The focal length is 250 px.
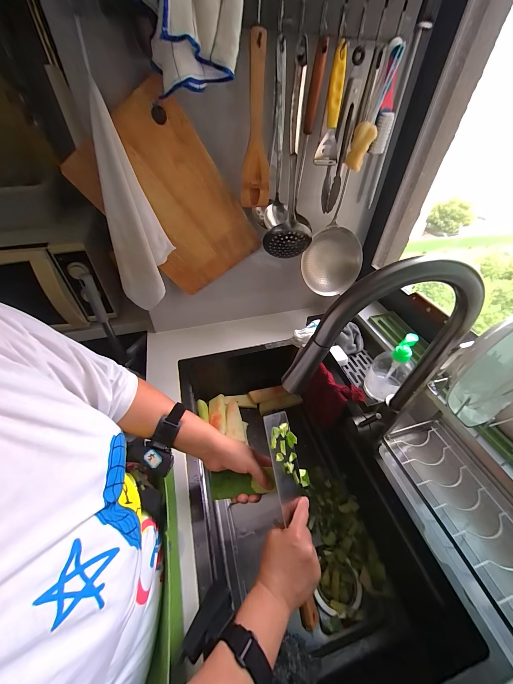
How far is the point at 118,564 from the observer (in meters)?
0.229

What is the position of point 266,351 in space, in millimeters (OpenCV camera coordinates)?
(30, 29, 750)

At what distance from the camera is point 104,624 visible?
0.653 feet

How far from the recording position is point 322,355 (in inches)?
12.33

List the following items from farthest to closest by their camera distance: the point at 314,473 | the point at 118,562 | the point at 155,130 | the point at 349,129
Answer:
the point at 314,473, the point at 349,129, the point at 155,130, the point at 118,562

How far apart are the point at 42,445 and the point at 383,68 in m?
0.752

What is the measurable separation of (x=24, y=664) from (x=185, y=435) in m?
0.270

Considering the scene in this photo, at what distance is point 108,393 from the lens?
377 millimetres

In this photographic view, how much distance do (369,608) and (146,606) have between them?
0.467 meters

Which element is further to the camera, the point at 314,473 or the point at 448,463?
the point at 314,473

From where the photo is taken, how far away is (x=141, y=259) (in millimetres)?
557

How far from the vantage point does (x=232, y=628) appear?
0.985 ft

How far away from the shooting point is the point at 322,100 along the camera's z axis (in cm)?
45.5

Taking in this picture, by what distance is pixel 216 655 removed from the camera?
279 mm

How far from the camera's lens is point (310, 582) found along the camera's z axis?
13.84 inches

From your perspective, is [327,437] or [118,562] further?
[327,437]

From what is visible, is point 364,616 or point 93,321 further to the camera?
point 93,321

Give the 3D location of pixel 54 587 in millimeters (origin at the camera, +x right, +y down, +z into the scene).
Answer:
(-147, 179, 183)

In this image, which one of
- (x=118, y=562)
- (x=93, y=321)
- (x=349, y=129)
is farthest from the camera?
(x=93, y=321)

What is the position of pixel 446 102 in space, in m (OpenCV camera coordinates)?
(0.413, -0.519, 0.544)

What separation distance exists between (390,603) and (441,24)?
110.5 cm

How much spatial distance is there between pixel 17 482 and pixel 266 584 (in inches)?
13.06

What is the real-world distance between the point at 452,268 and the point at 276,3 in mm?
480
